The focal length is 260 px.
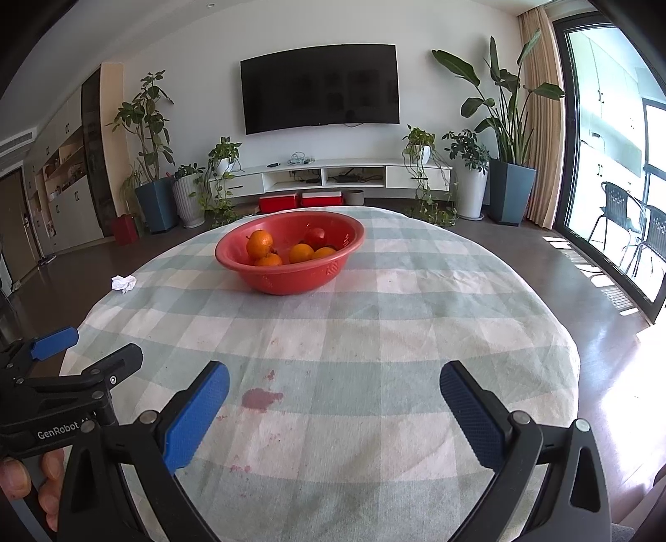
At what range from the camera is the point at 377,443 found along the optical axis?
0.14 meters

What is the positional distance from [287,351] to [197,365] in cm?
9.1

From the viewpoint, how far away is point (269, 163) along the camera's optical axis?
7.188 feet

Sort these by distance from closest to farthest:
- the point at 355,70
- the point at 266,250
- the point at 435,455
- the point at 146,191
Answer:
the point at 435,455 → the point at 266,250 → the point at 355,70 → the point at 146,191

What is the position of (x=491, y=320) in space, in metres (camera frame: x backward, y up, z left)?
(-0.233, -0.050, -0.169)

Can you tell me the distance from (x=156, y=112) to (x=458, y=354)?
3.04 metres

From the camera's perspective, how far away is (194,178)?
6.473ft

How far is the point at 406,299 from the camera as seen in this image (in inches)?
11.07

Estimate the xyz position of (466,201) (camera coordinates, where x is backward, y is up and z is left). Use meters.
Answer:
(-1.871, 0.590, -1.102)

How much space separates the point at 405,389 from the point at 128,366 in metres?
0.20

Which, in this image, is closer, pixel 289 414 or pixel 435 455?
pixel 435 455

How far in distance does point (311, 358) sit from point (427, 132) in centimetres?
229.4

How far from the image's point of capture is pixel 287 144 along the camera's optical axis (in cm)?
210.2

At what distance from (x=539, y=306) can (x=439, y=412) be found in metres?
0.20

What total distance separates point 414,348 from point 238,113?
2487 millimetres

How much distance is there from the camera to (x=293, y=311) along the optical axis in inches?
10.88

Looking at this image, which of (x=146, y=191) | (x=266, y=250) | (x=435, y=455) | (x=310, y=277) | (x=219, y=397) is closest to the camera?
(x=219, y=397)

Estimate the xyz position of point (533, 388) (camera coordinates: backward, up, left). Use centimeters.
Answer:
(-15.1, -9.6, -17.2)

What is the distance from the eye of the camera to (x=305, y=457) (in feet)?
0.44

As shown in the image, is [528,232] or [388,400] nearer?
[388,400]

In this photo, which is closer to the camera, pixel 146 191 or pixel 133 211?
pixel 146 191

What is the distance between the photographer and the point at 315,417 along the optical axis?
6.44 inches

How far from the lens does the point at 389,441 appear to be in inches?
5.57
